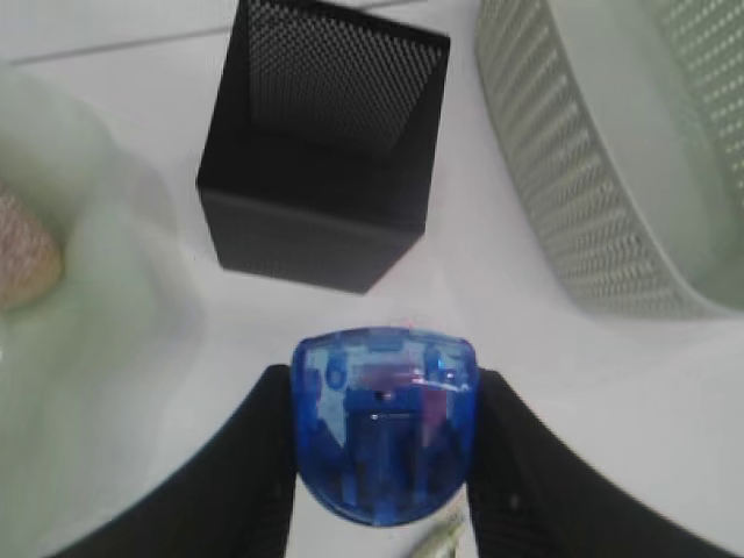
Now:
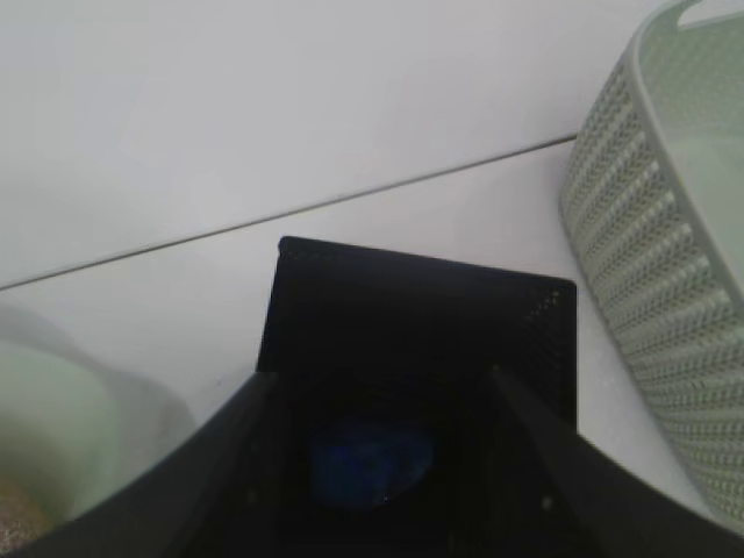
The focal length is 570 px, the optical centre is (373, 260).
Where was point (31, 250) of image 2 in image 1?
[25, 44]
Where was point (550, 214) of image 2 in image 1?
[466, 59]
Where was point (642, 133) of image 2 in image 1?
out of view
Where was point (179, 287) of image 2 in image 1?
[152, 86]
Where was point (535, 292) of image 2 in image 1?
[420, 52]
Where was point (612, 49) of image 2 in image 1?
out of view
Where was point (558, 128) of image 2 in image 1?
out of view
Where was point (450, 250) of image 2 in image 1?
hidden
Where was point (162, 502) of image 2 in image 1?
on the gripper
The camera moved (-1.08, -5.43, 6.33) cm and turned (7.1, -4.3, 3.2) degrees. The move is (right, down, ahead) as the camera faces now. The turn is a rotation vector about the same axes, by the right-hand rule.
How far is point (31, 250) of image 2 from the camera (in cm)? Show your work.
In image 1: (25, 44)
Lens distortion: small
Without the rotation = (25, 44) rotated by (-7.1, 4.3, -3.2) degrees = (83, 145)
Shift in y = 145 - 250 = -105 px
Pixels from centre = 145 - 260 = -115 px
Depth = (focal length * move down - pixels from centre * move ahead) / shift = (570 * (-5.43) - (-115) * 6.33) / (-105) = (-3095.1 - (-727.95)) / (-105) = -2367.15 / (-105) = 22.5 cm
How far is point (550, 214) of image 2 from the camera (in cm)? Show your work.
In image 1: (466, 59)
Lens distortion: small
Without the rotation = (466, 59) rotated by (-7.1, 4.3, -3.2) degrees = (497, 127)
Shift in y = 127 - 214 = -87 px
Pixels from centre = 127 - 260 = -133 px
Depth = (focal length * move down - pixels from centre * move ahead) / shift = (570 * (-5.43) - (-133) * 6.33) / (-87) = (-3095.1 - (-841.89)) / (-87) = -2253.21 / (-87) = 25.9 cm
